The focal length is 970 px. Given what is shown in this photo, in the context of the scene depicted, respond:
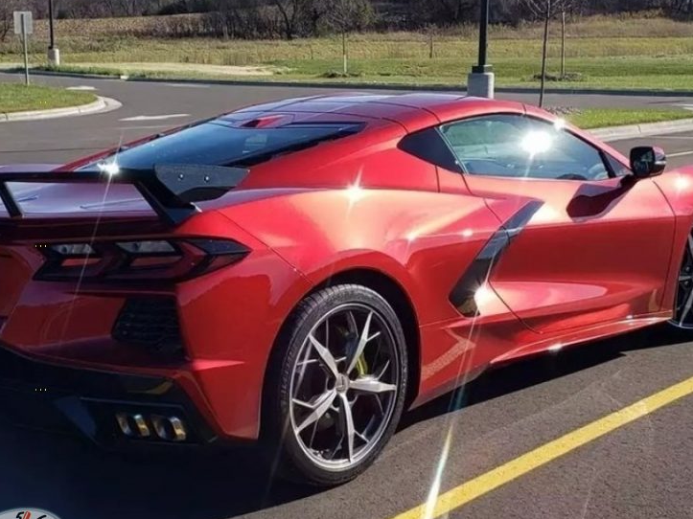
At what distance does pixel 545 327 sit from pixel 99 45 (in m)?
68.1

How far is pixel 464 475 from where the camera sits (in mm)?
3892

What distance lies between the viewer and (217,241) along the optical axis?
327 centimetres

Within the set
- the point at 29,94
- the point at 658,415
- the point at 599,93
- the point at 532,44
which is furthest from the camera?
the point at 532,44

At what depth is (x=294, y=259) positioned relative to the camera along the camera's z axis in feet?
11.3

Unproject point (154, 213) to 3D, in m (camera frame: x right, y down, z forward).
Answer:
(-0.66, -0.16, 3.31)

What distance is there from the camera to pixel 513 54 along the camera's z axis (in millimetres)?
63790

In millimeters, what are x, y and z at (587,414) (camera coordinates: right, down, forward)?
(1116, 719, 4550)

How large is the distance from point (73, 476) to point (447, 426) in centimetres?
165

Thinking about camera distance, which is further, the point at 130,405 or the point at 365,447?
the point at 365,447

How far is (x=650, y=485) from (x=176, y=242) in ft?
6.77

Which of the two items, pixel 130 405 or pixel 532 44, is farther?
pixel 532 44

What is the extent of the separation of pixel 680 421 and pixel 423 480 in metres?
1.36

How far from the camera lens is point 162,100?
2901 centimetres

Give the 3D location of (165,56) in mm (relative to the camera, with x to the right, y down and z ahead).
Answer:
(-11757, -13163, 62289)

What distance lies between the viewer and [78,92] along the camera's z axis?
2862cm

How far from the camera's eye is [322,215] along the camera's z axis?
365cm

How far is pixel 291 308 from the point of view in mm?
3451

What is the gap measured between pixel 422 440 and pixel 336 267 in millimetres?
1080

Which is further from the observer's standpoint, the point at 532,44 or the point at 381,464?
the point at 532,44

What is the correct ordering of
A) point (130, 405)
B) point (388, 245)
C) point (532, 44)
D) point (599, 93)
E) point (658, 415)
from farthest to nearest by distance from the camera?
point (532, 44) → point (599, 93) → point (658, 415) → point (388, 245) → point (130, 405)

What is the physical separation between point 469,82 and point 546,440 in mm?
16898

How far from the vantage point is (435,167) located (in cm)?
427
